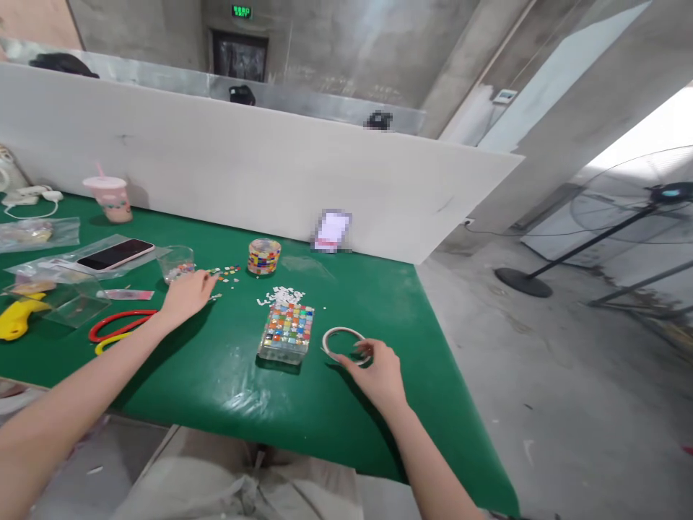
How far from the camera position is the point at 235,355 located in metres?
0.352

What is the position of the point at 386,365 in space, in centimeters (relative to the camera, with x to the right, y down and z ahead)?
(5.7, 21.6, 38.0)

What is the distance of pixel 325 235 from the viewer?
2.193ft

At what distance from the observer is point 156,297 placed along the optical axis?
1.250ft

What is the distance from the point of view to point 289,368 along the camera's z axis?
36.7 cm

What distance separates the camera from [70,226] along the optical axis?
1.405ft

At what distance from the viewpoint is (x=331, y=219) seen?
637mm

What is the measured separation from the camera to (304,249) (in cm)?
67.9

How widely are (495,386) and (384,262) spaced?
1285mm

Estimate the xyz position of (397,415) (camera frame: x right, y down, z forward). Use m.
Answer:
(0.063, 0.277, 0.337)

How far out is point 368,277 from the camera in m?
0.660

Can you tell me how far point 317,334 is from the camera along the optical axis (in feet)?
1.463

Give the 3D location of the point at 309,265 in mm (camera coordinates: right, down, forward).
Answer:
(-104, 21, 624)

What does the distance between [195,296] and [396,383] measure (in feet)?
1.160

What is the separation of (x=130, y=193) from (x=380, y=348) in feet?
2.796
